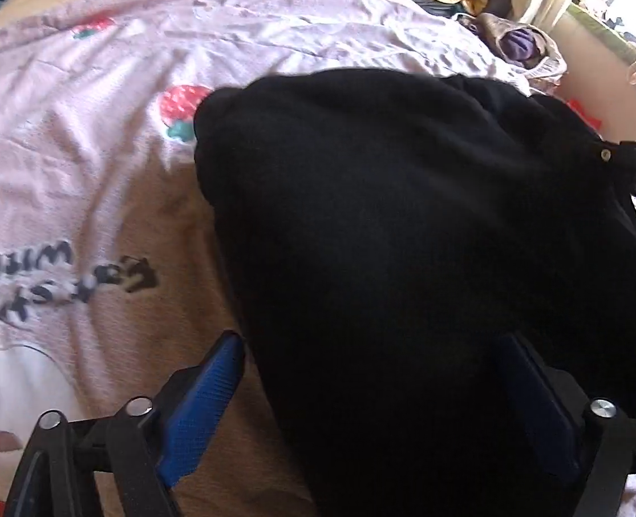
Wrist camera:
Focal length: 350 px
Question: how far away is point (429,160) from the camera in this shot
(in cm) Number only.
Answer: 14.9

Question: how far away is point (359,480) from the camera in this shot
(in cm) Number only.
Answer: 9.7

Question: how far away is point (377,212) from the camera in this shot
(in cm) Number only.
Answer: 13.1

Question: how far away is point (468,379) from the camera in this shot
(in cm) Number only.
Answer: 10.0

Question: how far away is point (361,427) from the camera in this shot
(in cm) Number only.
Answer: 10.0

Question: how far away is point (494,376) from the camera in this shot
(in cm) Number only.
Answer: 9.9

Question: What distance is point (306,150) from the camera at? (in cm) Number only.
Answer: 14.6

